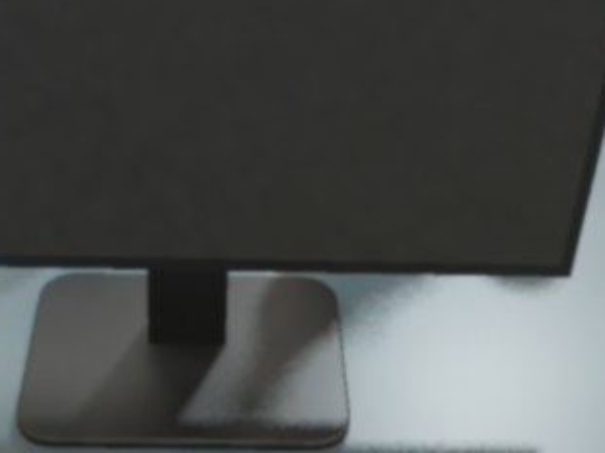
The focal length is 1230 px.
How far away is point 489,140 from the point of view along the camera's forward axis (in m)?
0.759

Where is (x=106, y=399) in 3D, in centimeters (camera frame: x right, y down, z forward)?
(-13.0, 11.5, 81.6)

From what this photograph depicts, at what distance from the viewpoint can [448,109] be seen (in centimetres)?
74.4

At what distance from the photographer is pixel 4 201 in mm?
769

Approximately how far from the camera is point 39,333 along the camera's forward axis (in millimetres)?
862

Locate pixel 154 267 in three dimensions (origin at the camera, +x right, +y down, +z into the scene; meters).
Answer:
(-0.097, 0.027, 0.808)

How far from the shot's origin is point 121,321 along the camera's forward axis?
877 millimetres

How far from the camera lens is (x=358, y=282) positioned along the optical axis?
944mm

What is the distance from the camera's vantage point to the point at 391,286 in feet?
3.095

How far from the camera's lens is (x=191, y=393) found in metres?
0.825

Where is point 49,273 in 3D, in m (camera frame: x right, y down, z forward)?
(-0.193, 0.036, 0.931)

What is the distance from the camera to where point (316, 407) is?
2.698 feet
